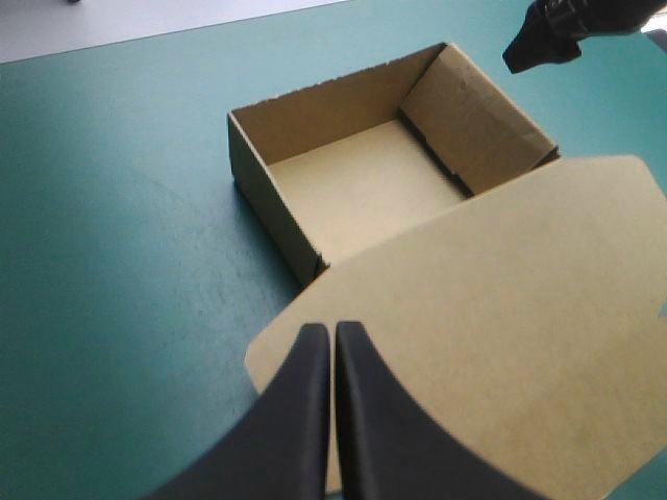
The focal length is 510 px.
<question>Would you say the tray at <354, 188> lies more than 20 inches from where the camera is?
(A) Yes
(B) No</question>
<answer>(A) Yes</answer>
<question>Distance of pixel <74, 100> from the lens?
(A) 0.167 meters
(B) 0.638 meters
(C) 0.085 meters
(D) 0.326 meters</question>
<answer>(B) 0.638 meters</answer>
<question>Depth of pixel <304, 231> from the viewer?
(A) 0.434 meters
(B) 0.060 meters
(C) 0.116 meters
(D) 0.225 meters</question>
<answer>(A) 0.434 meters</answer>
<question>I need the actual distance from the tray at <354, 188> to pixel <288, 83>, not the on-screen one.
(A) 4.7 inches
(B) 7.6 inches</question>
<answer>(B) 7.6 inches</answer>
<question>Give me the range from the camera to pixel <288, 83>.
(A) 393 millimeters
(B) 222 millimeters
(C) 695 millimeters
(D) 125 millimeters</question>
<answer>(C) 695 millimeters</answer>
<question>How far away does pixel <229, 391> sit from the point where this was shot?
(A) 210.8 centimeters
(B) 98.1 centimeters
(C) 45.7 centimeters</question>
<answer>(C) 45.7 centimeters</answer>
